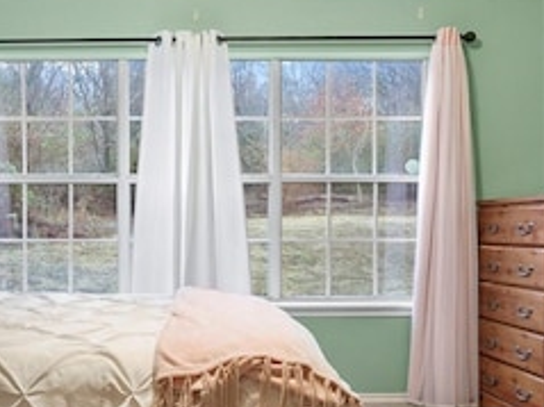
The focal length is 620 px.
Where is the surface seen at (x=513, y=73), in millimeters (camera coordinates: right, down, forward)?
(1346, -749, 4070)

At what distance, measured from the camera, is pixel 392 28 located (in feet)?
12.8

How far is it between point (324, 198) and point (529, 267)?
3.73 feet

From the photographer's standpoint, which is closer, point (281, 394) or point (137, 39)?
point (281, 394)

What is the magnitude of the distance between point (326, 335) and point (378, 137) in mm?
1244

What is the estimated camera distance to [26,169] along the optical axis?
354 cm

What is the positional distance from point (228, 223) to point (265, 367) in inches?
81.2

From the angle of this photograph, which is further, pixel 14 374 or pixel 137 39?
pixel 137 39

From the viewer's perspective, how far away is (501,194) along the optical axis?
4040mm

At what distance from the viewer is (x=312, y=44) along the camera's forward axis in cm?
379

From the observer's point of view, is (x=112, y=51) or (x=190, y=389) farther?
(x=112, y=51)

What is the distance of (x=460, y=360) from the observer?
3706 mm

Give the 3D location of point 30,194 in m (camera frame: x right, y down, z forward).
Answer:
(-1.48, -0.06, 3.55)

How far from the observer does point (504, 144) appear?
4.05 metres

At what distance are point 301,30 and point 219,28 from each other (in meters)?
0.48

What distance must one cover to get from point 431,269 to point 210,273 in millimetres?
1252

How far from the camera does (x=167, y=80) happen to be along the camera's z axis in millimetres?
3500

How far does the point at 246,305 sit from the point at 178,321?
393 mm

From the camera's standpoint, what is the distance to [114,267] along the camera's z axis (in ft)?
11.9

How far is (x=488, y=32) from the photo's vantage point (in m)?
4.05

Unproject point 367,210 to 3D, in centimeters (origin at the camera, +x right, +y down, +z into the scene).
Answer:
(53, 5, 399)
